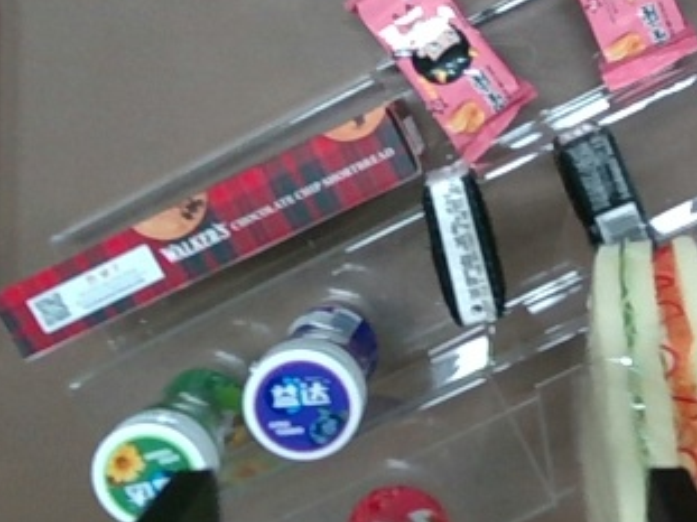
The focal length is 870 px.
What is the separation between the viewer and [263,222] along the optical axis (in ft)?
1.516

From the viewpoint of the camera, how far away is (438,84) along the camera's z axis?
0.476 m

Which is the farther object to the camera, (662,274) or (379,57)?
(379,57)

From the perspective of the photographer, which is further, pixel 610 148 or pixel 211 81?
pixel 211 81

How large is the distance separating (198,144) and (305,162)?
0.485ft

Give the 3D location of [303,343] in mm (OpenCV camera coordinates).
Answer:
(-20, 39, 424)

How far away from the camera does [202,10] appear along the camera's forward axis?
0.559 metres

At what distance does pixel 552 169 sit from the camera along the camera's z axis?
53.7cm

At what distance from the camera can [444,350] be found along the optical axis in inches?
22.22

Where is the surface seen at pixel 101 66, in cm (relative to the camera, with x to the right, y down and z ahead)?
(-15.6, -12.6, 57.7)

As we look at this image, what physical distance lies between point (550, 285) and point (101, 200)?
298mm

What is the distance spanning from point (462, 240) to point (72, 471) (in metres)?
0.361

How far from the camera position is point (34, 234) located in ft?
1.995

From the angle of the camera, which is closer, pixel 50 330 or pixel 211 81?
pixel 50 330

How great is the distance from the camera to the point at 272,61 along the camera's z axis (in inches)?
21.95

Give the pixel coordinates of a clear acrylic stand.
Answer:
(507, 393)

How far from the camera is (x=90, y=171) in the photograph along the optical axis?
0.593 meters

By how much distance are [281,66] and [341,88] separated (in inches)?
1.62
